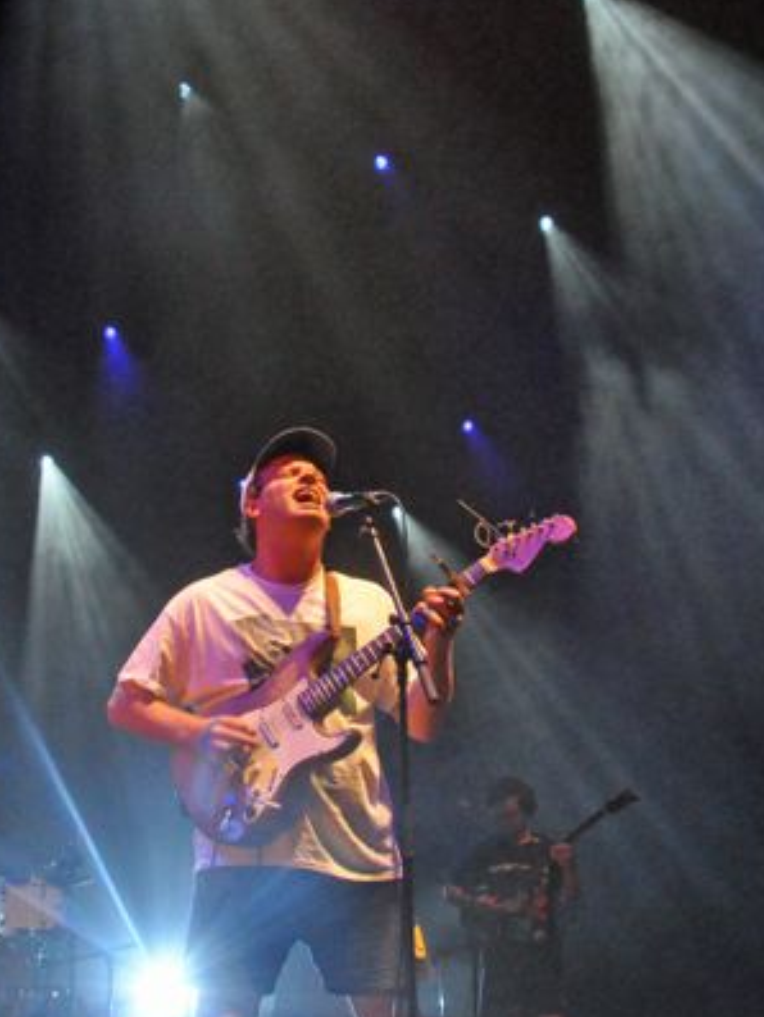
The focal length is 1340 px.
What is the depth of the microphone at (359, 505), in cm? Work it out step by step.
Edge pixels: (328, 506), (398, 498)
Real size across the view ≈ 18.2 cm
Size in the image = √((398 − 328)² + (506 − 498)²) = 70 px
Depth = focal length × real size / size in the image = 1340 × 18.2 / 70 = 348.4 cm
